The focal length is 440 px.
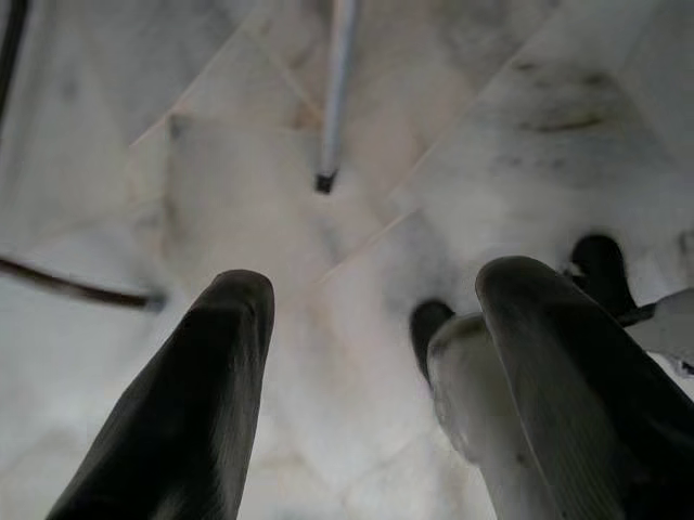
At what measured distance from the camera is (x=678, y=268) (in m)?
0.60

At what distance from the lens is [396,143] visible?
601 millimetres

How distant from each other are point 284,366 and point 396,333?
16.6 cm

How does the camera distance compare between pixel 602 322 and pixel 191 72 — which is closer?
pixel 602 322

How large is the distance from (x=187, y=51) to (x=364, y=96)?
0.26m

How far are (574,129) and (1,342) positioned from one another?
87.2cm

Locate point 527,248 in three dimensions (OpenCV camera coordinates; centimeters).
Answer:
(24.5, -1.7, 60.7)

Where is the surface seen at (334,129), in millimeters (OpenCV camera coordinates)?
(-19, -157, 523)

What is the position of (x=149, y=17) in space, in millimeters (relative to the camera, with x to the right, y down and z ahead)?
(-278, -338, 605)

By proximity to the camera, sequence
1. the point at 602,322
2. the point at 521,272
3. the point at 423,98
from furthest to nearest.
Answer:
the point at 423,98 → the point at 521,272 → the point at 602,322

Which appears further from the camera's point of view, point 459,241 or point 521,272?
point 459,241

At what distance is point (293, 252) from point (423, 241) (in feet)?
0.60

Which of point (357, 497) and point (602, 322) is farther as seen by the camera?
point (357, 497)

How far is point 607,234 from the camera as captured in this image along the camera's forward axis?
0.60 meters

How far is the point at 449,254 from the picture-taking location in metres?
0.61

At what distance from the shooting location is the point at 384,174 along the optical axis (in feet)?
1.98

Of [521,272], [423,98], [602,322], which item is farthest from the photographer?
[423,98]

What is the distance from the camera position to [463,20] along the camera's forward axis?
589 millimetres

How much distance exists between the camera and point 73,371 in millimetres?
645

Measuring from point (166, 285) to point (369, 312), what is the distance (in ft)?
0.96

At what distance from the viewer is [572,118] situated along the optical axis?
0.59 meters

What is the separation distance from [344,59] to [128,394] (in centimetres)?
42.0

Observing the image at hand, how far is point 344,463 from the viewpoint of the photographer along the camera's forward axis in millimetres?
633
